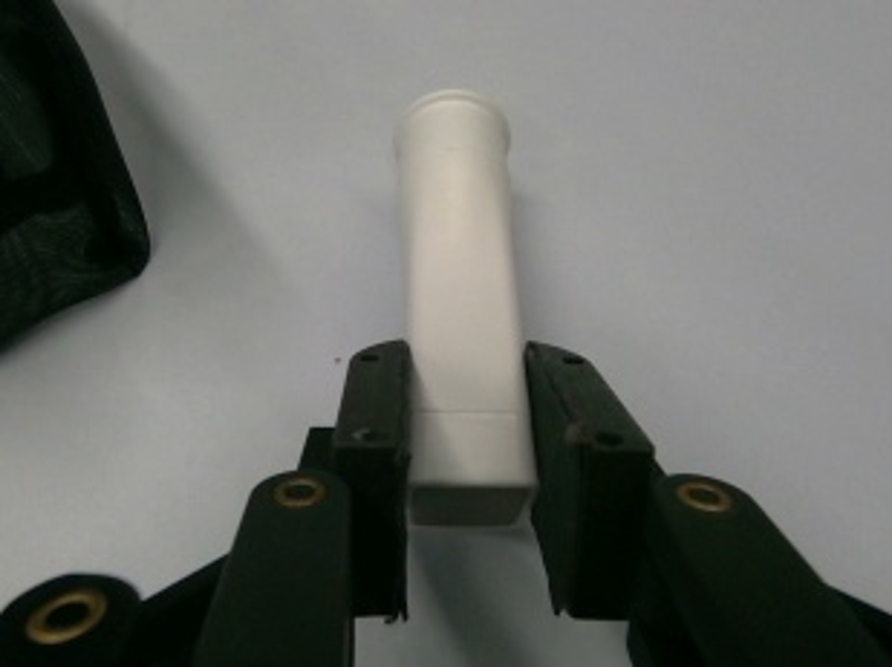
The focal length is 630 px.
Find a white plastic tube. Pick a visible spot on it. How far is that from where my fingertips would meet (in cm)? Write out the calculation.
Where the fingertips would meet: pixel (452, 382), depth ≈ 11.2 cm
White plastic tube: pixel (474, 469), depth ≈ 8.1 cm
Ahead = object depth - fingertip depth = 8.1 - 11.2 = -3.1 cm
Right of the fingertips ≈ 0.0 cm
Down from the fingertips ≈ 0.9 cm
Total distance = √(ahead² + right² + down²) = √((-3.1)² + 0.0² + 0.9²) = 3.2 cm
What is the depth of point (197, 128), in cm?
17.1
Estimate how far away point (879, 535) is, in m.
0.113
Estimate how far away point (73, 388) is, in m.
0.130
